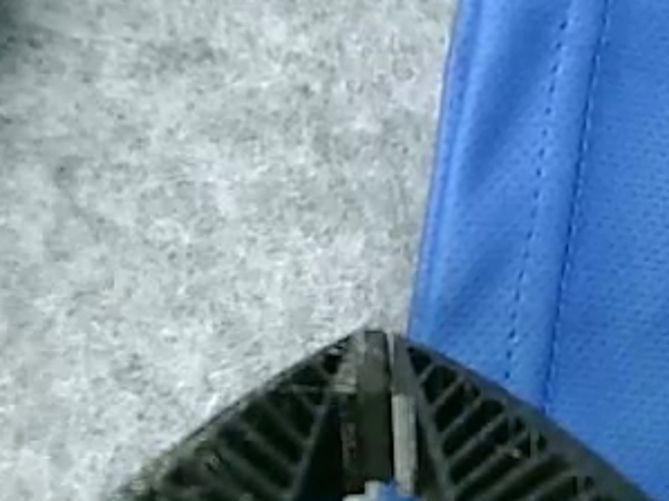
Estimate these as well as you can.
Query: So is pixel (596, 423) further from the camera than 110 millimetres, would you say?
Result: yes
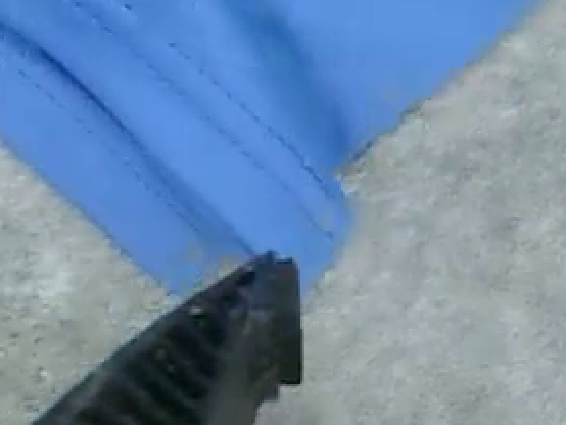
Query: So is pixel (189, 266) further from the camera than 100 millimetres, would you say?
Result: yes
